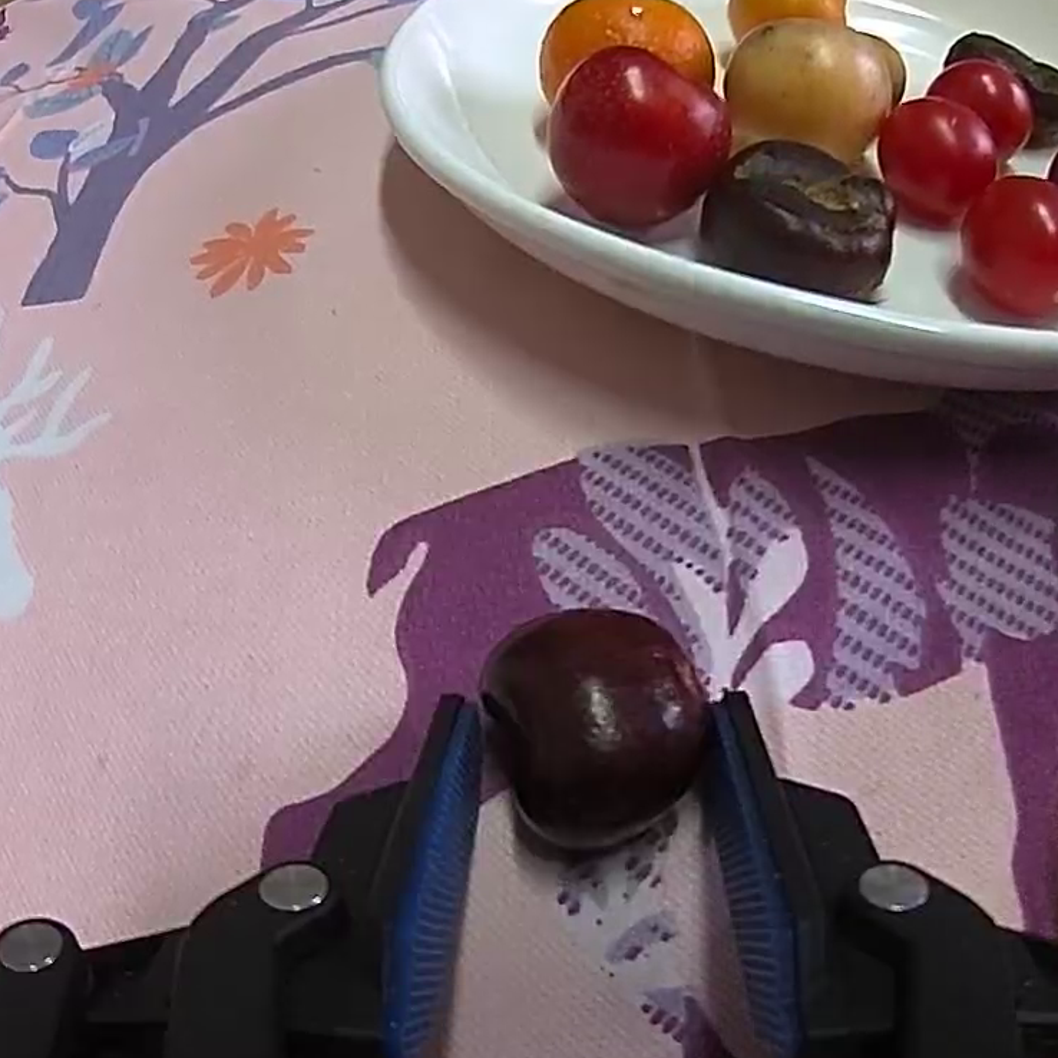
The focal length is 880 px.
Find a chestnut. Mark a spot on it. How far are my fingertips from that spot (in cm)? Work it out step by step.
Where the fingertips would meet: at (588, 738), depth ≈ 13.1 cm
Chestnut: at (591, 698), depth ≈ 11.1 cm
Ahead = object depth − fingertip depth = 11.1 − 13.1 = -2.0 cm
Right of the fingertips ≈ 0.0 cm
Down from the fingertips ≈ -1.1 cm
Straight-line distance = √(ahead² + right² + down²) = √((-2.0)² + 0.0² + (-1.1)²) = 2.3 cm
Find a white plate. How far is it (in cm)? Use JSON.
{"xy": [463, 58], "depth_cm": 22.3}
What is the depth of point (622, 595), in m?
0.145
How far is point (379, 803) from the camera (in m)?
0.094
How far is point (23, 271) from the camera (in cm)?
21.6
